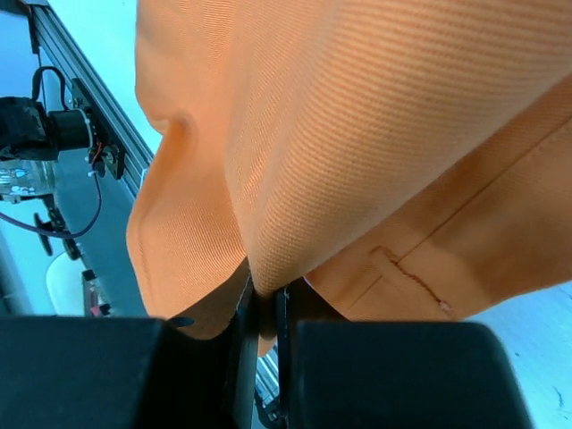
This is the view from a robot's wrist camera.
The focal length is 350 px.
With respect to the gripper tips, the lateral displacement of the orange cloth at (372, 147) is 2.6 cm right.
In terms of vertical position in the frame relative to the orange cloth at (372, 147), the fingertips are further down.
